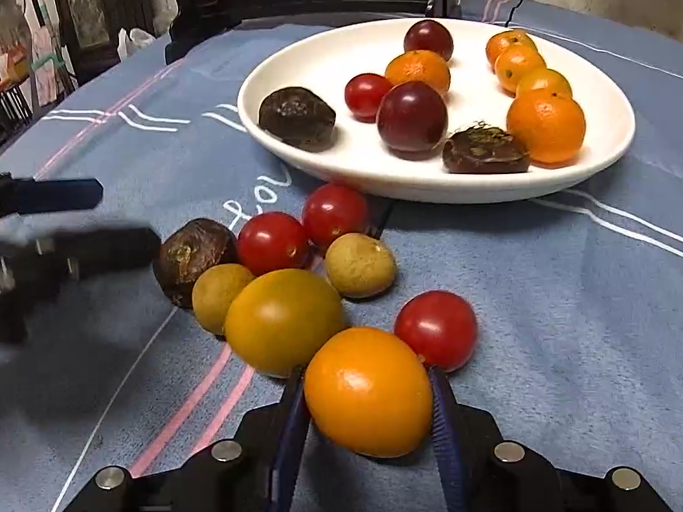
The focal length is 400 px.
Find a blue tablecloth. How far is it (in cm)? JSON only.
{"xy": [659, 301], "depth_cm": 14.5}
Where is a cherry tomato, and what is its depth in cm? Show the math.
Location: (437, 331)
Edge pixels: (412, 298), (470, 358)
Apparent size = sqrt((470 - 412)**2 + (358 - 298)**2) = 83 px
Physical size ~ 2.8 cm
Distance from the camera = focal length * physical size / apparent size = 400 * 2.8 / 83 = 13.5 cm
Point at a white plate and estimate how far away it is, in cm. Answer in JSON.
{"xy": [591, 166], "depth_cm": 15.3}
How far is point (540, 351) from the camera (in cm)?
13.9
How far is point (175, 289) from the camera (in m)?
0.16
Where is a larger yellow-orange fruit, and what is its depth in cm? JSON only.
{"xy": [285, 321], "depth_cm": 11.9}
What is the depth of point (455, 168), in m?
0.18
